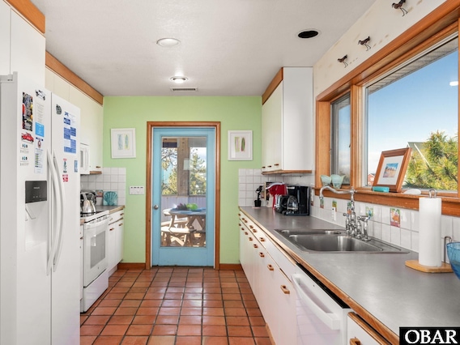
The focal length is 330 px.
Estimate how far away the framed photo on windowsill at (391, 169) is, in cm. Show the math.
Endpoints: (403, 148), (391, 192)
Real size ≈ 27.5 cm
Apparent size = √((403 − 391)² + (192 − 148)²) = 46 px
Depth = focal length × real size ÷ apparent size = 330 × 27.5 ÷ 46 = 197.3 cm
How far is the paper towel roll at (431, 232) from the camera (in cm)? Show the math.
Endpoints: (430, 197), (430, 267)
Real size ≈ 29.9 cm
Apparent size = 267 − 197 = 70 px
Depth = focal length × real size ÷ apparent size = 330 × 29.9 ÷ 70 = 141.0 cm
